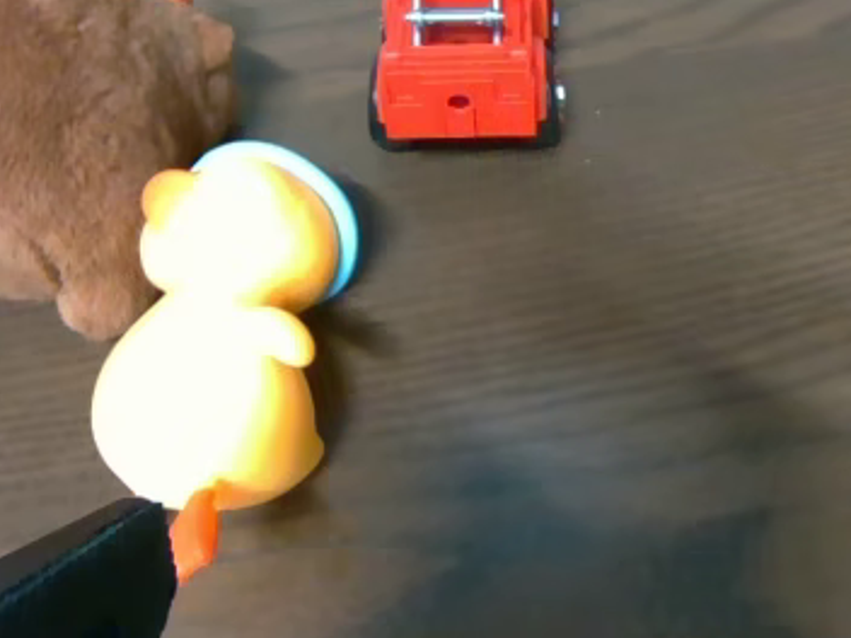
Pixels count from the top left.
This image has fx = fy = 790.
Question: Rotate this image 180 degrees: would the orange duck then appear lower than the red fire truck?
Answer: no

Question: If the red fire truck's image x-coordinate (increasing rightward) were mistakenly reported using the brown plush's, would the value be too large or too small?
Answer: too small

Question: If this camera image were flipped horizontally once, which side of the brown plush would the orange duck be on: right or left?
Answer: left

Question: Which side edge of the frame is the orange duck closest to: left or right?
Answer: left

